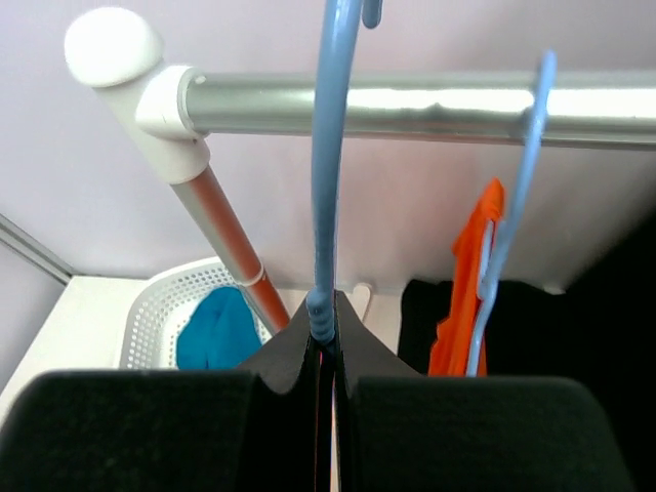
distance camera to the surface at column 59, row 90 ... 42.6 centimetres
estimated depth of the surface at column 325, row 375 ... 9.8 centimetres
range to the surface at column 292, row 26 ... 33.3 centimetres
